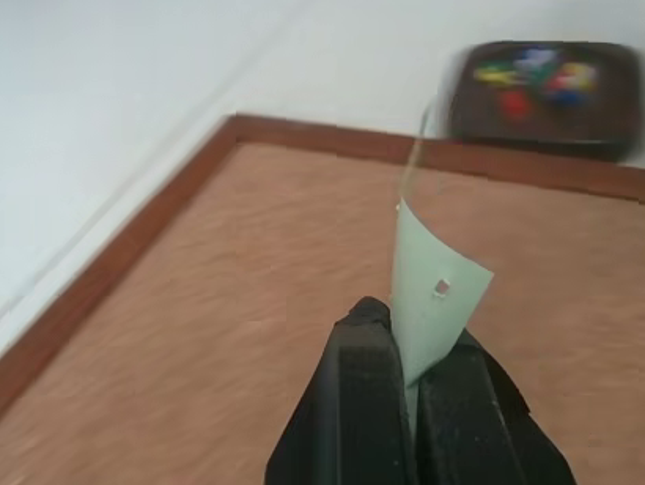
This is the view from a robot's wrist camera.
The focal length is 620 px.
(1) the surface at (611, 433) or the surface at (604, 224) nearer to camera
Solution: the surface at (611, 433)
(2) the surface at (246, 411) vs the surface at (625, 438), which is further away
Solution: the surface at (246, 411)
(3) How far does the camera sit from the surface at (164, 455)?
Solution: 18.1 centimetres
